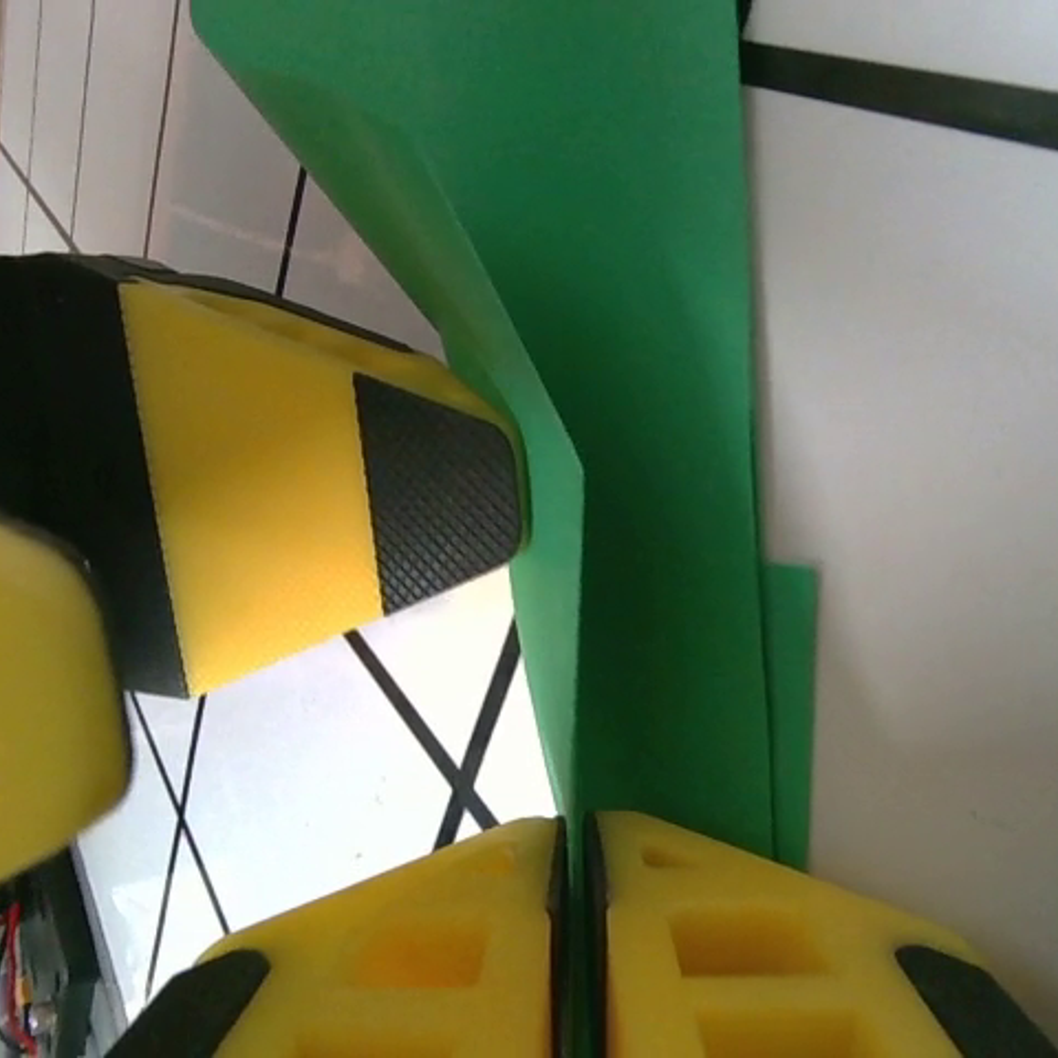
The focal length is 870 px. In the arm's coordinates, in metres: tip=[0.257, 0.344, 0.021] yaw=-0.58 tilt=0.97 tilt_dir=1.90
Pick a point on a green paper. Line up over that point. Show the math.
Green paper: pixel (574, 126)
Where the gripper would land: (650, 840)
Offset right in the picture ≈ 0.003 m
Offset up in the picture ≈ 0.080 m
Picture right, in the arm's axes = (cos(yaw), sin(yaw)) = (cos(-0.58), sin(-0.58)) = (0.836, -0.548)
Picture up, in the arm's axes = (-sin(yaw), cos(yaw)) = (0.548, 0.836)
Move = offset right × picture right + offset up × picture up = 0.003 × (0.836, -0.548) + 0.080 × (0.548, 0.836) = (0.046, 0.065) m
Goal = tip + move = (0.257, 0.344) + (0.046, 0.065) = (0.303, 0.409) m
Length of the move = √(0.046² + 0.065²) = 0.080 m
Lined up to begin with (within 0.02 m)? 0.080 ≥ 0.02, so no
